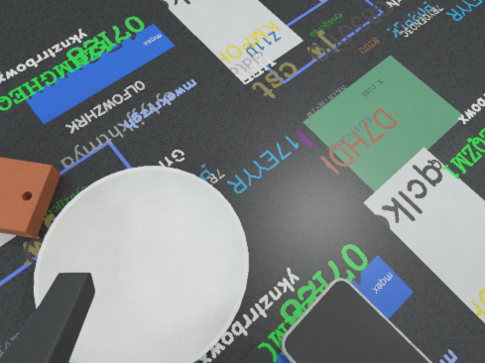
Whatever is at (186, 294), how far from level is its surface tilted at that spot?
0 degrees

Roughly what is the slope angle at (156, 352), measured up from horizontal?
42 degrees

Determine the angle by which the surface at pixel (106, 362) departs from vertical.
35 degrees

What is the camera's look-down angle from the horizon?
68 degrees

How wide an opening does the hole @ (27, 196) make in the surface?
0.007 m

